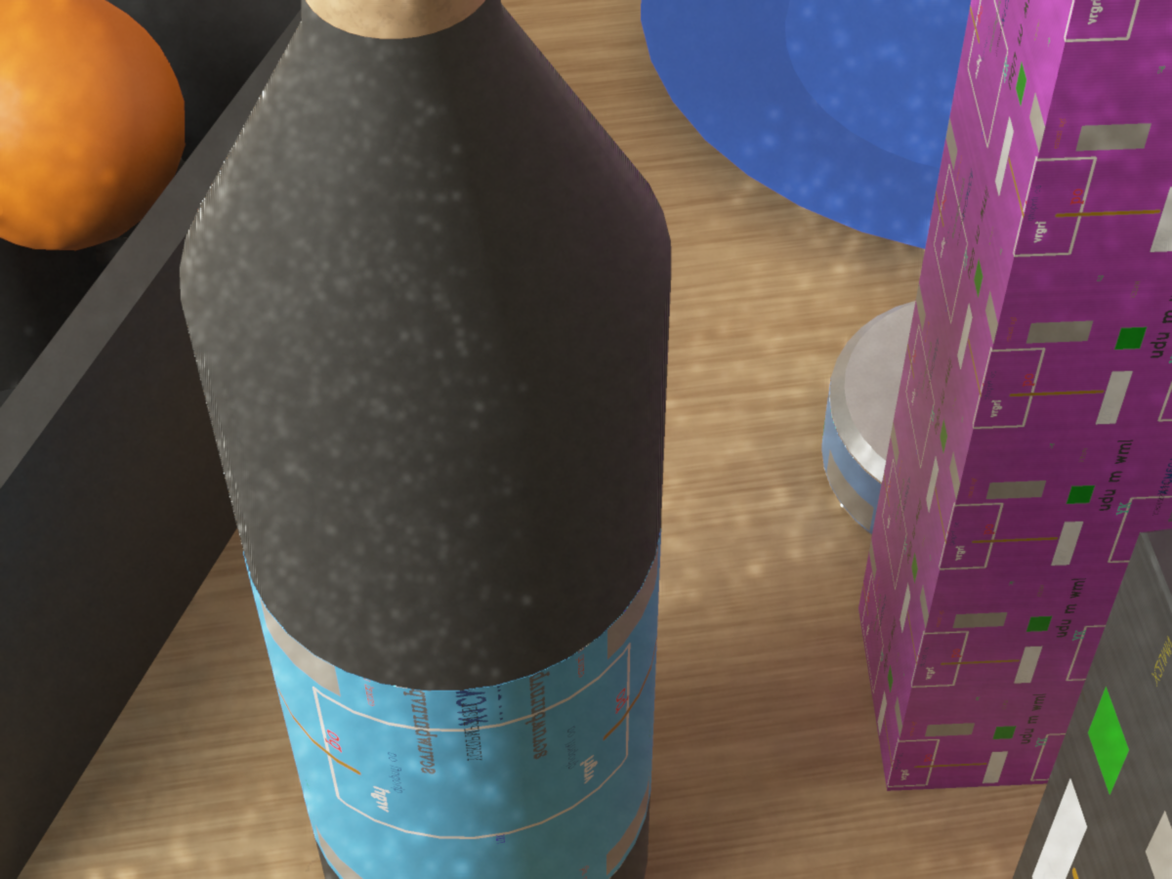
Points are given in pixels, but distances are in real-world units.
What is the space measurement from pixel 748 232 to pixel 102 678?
0.27m

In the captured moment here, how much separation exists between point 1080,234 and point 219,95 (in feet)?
1.10

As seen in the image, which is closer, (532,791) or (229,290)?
(229,290)

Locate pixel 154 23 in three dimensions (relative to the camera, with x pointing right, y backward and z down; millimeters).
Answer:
(-133, -612, -129)

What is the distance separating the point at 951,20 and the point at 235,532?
1.101ft

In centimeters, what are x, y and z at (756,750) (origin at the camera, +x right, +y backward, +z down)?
(4.8, -55.5, 8.7)

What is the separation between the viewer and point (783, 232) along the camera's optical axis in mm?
679

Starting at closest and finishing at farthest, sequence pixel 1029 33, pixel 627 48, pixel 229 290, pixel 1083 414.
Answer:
pixel 229 290 < pixel 1029 33 < pixel 1083 414 < pixel 627 48

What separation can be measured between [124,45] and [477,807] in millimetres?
235

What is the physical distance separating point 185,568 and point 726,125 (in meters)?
0.25

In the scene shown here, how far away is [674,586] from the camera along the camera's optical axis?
58.9 centimetres

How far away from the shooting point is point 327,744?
0.42m

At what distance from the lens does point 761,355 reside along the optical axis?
644mm

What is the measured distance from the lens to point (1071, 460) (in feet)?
1.41

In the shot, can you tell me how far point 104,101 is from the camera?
52.3 centimetres

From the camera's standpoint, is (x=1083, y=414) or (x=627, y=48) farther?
(x=627, y=48)

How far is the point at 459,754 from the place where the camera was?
40.8 cm

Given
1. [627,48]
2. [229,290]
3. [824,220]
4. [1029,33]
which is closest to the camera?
[229,290]

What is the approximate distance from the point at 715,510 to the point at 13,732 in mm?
218

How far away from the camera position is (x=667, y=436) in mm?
624

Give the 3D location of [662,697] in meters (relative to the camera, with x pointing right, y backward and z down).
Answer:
(0.022, -0.565, 0.074)

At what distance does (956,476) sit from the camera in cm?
43.8
